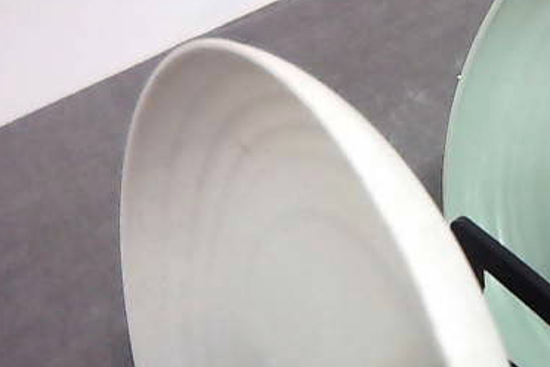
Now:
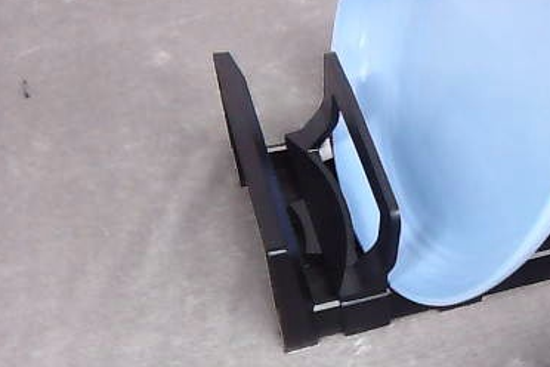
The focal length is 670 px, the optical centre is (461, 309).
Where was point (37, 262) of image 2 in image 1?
out of view
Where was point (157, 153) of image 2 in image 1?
out of view
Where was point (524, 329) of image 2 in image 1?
out of view
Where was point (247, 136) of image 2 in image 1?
out of view
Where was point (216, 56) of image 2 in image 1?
out of view
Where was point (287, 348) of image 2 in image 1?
out of view
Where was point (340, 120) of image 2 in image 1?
out of view
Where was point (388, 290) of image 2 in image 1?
out of view
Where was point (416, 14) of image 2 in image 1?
out of view
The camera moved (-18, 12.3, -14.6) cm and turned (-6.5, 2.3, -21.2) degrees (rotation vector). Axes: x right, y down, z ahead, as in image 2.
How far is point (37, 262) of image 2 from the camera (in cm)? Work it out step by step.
Match in image 1: out of view, so can't triangulate
Estimated depth ≈ 33.8 cm
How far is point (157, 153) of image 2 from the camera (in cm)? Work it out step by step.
Match in image 1: out of view, so can't triangulate
Estimated depth ≈ 38.4 cm
